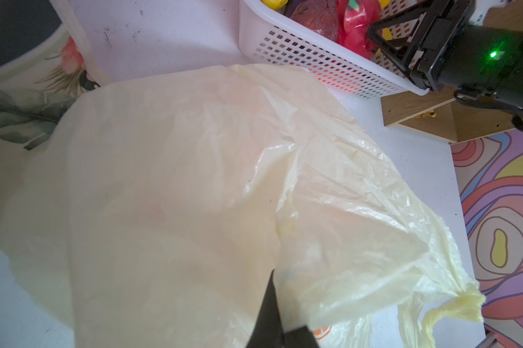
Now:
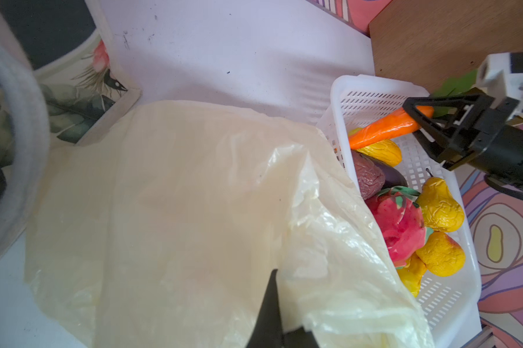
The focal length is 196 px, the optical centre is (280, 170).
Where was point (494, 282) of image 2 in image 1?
[498, 288]
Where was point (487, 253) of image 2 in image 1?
[490, 257]
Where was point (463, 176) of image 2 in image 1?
[465, 180]
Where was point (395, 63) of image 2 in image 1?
hidden
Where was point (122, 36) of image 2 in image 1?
[103, 33]
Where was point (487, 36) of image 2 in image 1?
hidden
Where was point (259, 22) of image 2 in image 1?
hidden
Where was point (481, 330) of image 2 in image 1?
[485, 336]
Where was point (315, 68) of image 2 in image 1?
hidden
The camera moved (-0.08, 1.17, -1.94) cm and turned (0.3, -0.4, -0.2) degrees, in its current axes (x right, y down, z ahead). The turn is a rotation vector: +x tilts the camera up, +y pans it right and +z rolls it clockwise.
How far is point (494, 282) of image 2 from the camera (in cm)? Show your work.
In image 1: (498, 288)
Lens distortion: small, but non-square pixels can throw off triangulation
Depth ~ 54.5 cm
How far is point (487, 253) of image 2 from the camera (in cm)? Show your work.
In image 1: (490, 257)
Lens distortion: small, but non-square pixels can throw off triangulation
Depth ~ 56.1 cm
